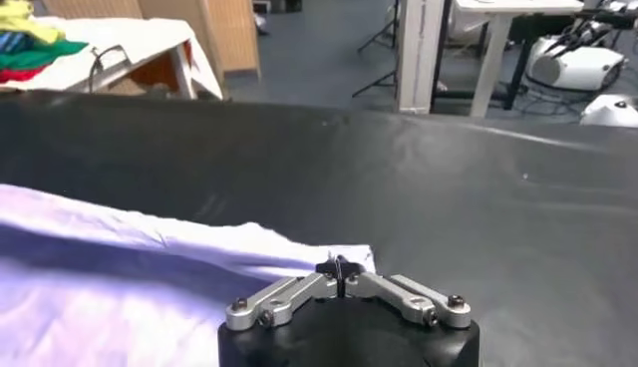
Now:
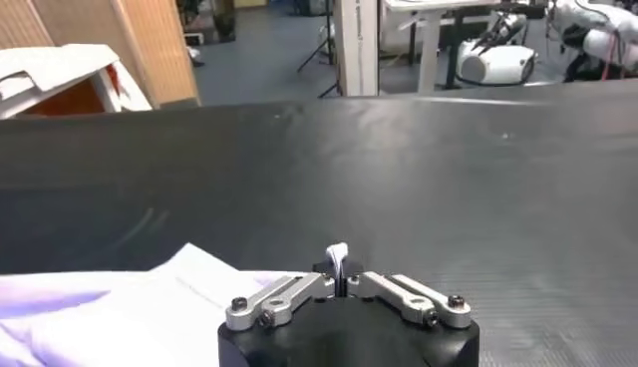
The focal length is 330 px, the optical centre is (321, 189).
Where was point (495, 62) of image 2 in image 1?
[573, 66]
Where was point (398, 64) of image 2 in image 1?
[464, 55]
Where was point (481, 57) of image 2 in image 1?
[557, 59]
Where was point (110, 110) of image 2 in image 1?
[182, 82]
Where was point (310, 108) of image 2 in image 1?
[355, 119]
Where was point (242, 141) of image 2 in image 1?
[293, 143]
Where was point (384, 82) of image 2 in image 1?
[445, 73]
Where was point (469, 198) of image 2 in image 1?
[473, 230]
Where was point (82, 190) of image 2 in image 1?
[164, 170]
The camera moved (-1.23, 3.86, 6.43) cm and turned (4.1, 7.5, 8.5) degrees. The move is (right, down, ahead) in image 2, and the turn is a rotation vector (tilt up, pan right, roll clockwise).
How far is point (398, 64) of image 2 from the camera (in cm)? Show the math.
Same point in image 1: (464, 55)
Lens distortion: small
Without the rotation = (464, 55) rotated by (-4.1, -7.5, -8.5) degrees = (394, 72)
Parallax in y = 72 - 64 = 8 px, too small to triangulate
Depth ≈ 310.1 cm
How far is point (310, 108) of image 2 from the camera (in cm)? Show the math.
Same point in image 1: (355, 119)
Lens distortion: small
Without the rotation = (355, 119) rotated by (-4.1, -7.5, -8.5) degrees = (303, 142)
Parallax in y = 142 - 108 = 34 px
Pixels from centre = 142 - 189 = -47 px
Depth = (focal length × move down - pixels from centre × move ahead) / parallax = (330 × 3.86 - (-47) × 6.43) / 34 = (1273.8 - (-302.21)) / 34 = 1576.01 / 34 = 46.4 cm
